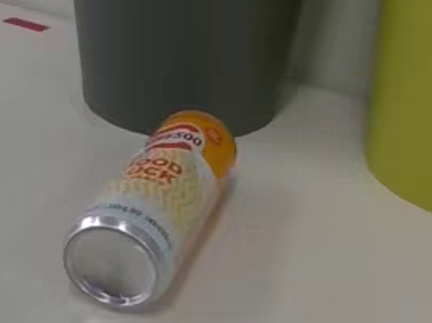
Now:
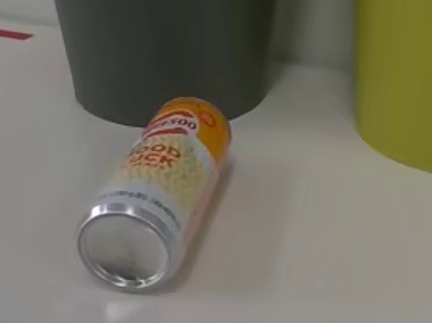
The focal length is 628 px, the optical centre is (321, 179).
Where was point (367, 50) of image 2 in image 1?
[385, 82]
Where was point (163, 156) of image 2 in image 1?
[163, 171]
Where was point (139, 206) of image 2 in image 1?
[131, 221]
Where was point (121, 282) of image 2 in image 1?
[105, 298]
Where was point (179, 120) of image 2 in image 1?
[184, 134]
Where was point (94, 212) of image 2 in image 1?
[85, 223]
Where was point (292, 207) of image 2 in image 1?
[291, 236]
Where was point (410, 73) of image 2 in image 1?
[426, 112]
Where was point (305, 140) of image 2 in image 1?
[311, 167]
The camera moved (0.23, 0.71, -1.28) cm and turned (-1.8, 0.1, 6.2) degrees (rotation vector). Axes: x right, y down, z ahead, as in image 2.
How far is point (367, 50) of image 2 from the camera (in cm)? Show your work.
Same point in image 1: (385, 82)
Lens distortion: small
Corrected for the turn = (385, 82) rotated by (1.8, -0.1, -6.2) degrees = (372, 55)
Disparity in x = 372 - 367 = 5 px, too small to triangulate
Depth by eye ≈ 44.4 cm
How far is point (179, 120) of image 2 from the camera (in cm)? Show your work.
Same point in image 1: (184, 134)
Lens distortion: small
Corrected for the turn = (184, 134) rotated by (1.8, -0.1, -6.2) degrees = (177, 129)
Disparity in y = 129 - 120 = 9 px, too small to triangulate
Depth by eye ≈ 37.4 cm
